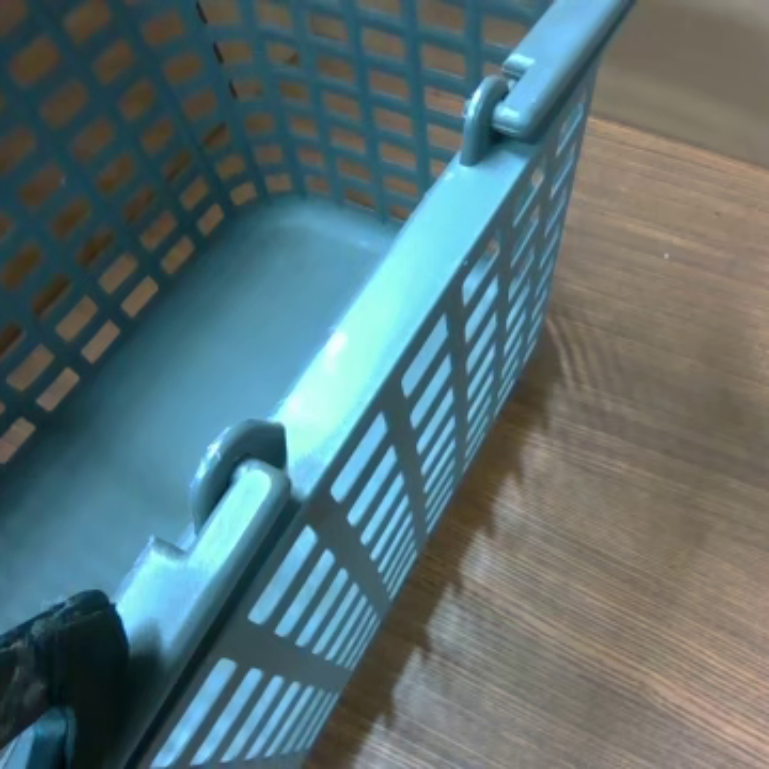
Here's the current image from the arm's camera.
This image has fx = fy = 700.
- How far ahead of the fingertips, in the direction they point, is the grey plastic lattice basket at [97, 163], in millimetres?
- Looks like 311 mm.
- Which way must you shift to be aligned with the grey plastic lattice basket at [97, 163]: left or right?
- It's left for the grey plastic lattice basket at [97, 163].
